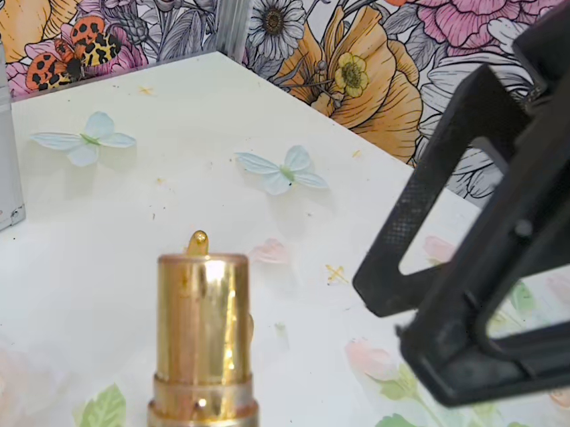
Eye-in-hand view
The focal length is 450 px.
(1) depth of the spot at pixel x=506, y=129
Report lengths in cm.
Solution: 15.4
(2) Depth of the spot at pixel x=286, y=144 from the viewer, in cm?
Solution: 62.5
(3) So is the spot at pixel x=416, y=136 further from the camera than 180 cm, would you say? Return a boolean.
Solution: False
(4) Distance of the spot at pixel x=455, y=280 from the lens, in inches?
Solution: 3.6
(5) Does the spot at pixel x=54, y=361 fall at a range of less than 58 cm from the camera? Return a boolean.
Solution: True
